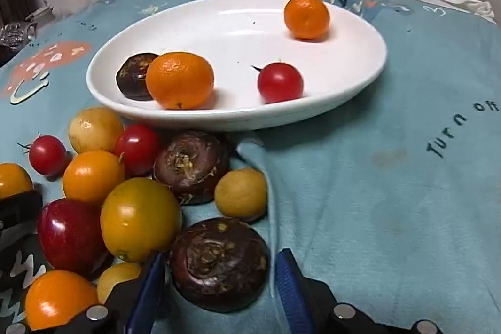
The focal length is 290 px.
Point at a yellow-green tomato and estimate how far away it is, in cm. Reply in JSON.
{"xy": [140, 218], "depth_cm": 11.7}
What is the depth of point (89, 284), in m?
0.109
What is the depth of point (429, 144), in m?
0.146
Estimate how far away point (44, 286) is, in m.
0.100
